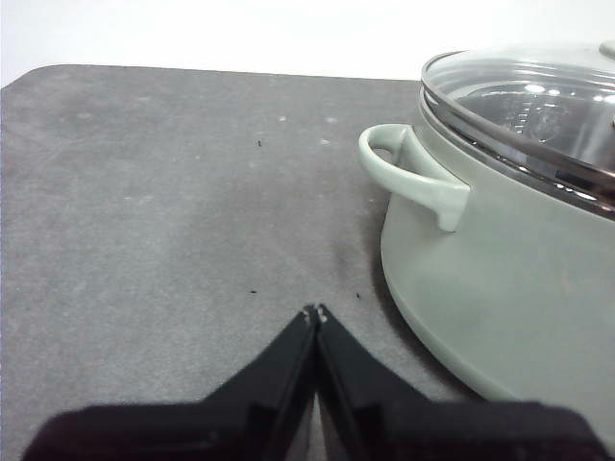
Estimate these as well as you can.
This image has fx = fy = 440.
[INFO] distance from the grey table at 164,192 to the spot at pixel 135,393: 21.0 cm
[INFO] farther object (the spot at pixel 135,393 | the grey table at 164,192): The grey table at 164,192
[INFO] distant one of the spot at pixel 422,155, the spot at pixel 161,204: The spot at pixel 161,204
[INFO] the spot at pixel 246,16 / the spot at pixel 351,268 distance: 52.0 cm
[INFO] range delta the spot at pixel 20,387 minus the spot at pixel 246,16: -44.7 cm
